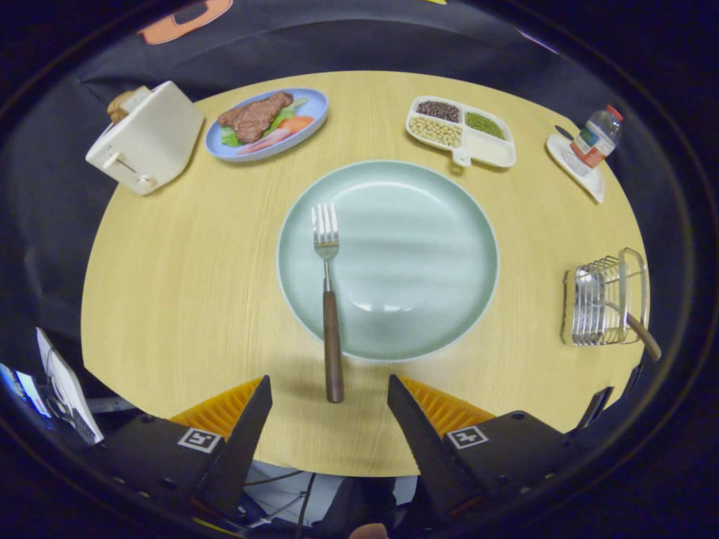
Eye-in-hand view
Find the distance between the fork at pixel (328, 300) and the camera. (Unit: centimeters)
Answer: 19.0 cm.
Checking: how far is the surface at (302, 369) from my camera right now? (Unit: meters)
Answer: 0.204 m.
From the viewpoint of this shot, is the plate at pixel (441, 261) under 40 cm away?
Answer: Yes.
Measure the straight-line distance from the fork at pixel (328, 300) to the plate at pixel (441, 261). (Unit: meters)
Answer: 0.115 m.
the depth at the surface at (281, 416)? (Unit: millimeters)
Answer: 189 mm.
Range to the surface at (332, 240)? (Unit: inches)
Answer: 9.2 in.
